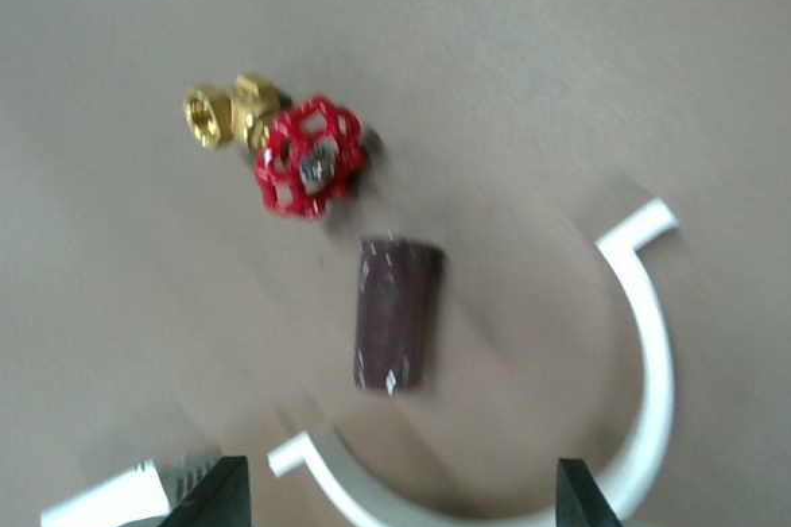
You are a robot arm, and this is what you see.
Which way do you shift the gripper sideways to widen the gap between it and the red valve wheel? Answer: right
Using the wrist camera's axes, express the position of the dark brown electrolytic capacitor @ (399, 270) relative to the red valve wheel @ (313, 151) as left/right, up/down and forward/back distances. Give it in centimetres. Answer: right 3cm, down 5cm and forward 1cm
